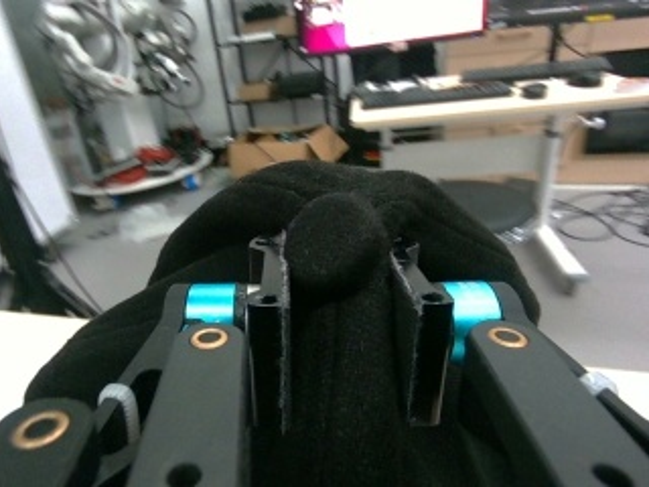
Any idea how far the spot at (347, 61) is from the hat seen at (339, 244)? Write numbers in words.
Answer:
Three hundred nine centimetres
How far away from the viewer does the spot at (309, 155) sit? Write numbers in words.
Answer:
Two hundred forty-nine centimetres
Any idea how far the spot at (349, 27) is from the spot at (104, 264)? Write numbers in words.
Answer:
One hundred fifty-two centimetres
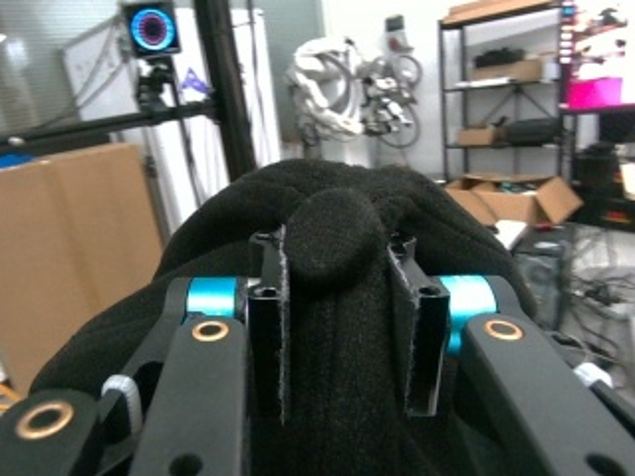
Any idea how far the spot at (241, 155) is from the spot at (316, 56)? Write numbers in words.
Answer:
One hundred sixty-seven centimetres
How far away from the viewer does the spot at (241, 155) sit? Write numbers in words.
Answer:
One hundred thirty-five centimetres
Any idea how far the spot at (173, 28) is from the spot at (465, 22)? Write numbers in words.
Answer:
Two hundred thirty-seven centimetres
